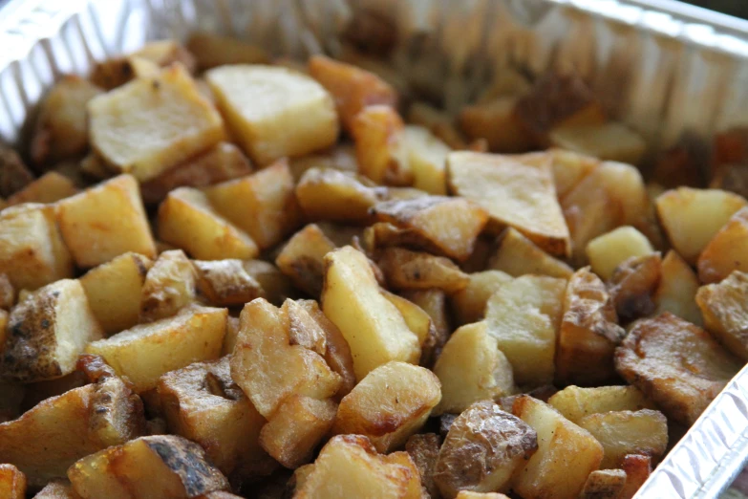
(1) Distance between the diced potato seen at (163, 345) and the point at (273, 115) please
Answer in centimetres.
Solution: 8.7 centimeters
(2) Of the diced potato seen at (163, 345) and the point at (707, 86), which lies nearer to the camera?
Solution: the diced potato seen at (163, 345)
(3) what is distance of the point at (273, 115) to the camera
Answer in centimetres.
Solution: 33.4 centimeters
(4) How far do you reckon the point at (652, 98) is from the point at (555, 427), in centimetres?
Solution: 13.6 centimeters
